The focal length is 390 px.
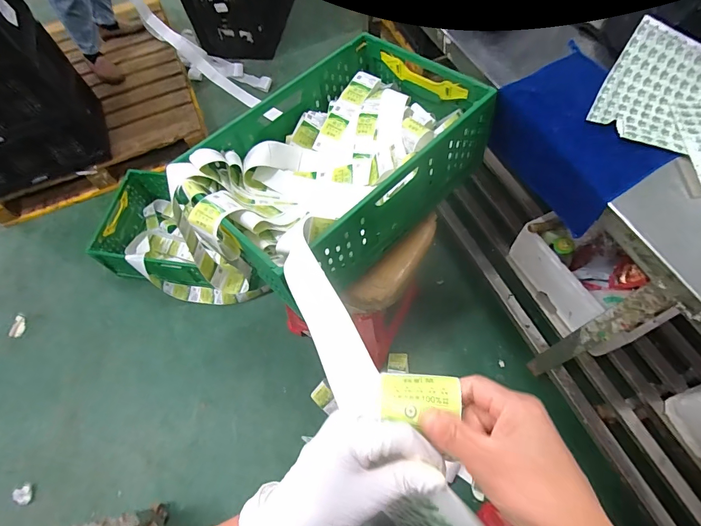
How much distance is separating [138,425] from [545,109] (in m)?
1.671

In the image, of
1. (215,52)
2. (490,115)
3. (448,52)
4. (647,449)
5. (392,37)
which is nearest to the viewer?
(490,115)

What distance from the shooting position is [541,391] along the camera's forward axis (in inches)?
49.75

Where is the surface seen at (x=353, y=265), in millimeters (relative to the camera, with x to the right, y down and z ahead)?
(6, 5, 804)

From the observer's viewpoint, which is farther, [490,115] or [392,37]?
[392,37]

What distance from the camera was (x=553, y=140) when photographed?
0.768m

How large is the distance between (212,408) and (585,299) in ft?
4.374

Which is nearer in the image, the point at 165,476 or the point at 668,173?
the point at 668,173

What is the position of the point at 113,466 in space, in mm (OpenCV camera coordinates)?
(-879, 754, 1437)

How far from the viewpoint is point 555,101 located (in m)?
0.799

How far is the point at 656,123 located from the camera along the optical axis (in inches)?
28.94

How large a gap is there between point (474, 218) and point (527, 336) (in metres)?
0.455

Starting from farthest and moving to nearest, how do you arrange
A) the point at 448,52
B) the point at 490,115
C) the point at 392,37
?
the point at 392,37 > the point at 448,52 > the point at 490,115

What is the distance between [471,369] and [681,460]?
59.7 cm

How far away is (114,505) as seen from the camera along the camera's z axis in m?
1.392

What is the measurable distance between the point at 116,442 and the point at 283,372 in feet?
2.192

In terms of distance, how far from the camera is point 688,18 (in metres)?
0.757

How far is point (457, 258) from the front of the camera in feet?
4.806

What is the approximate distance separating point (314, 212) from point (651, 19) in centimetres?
78.8

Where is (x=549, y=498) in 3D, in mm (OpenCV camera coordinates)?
(121, 143, 236)

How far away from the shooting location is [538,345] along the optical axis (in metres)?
1.173

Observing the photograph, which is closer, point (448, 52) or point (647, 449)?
point (448, 52)

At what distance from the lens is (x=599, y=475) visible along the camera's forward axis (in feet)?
3.472
